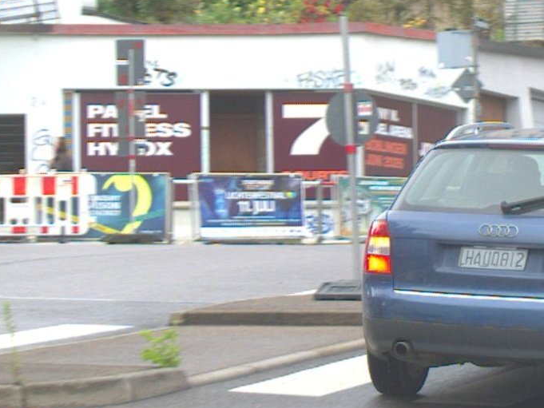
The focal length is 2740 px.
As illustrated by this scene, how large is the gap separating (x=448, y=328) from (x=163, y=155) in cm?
3060

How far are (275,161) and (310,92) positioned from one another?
1.46m

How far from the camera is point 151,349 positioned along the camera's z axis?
55.0ft

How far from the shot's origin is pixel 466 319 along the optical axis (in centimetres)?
1319

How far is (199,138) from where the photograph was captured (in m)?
43.8

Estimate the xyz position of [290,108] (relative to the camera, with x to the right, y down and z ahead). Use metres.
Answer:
(0.30, -1.52, 44.06)

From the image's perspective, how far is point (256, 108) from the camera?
45.1 meters

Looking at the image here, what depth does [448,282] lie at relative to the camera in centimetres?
1331

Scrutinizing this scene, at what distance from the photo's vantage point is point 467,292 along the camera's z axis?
43.6 feet

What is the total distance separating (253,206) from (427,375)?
24912mm

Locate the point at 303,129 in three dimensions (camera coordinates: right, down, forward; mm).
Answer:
(497, -1194, 44139)

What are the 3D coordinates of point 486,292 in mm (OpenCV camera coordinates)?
(1030, 423, 13232)

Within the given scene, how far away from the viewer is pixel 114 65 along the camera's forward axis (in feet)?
143

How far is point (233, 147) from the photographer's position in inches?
1736

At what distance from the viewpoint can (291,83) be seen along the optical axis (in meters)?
44.0
